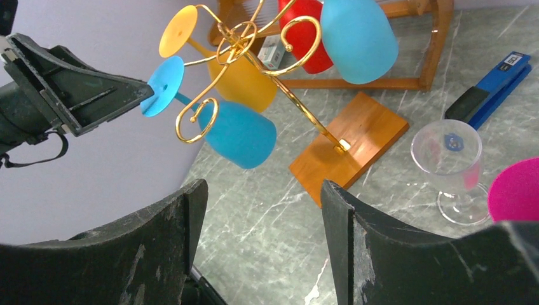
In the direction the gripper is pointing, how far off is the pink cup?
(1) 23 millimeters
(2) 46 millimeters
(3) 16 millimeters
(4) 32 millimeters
2
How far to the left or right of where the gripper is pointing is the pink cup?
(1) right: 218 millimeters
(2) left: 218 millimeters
1
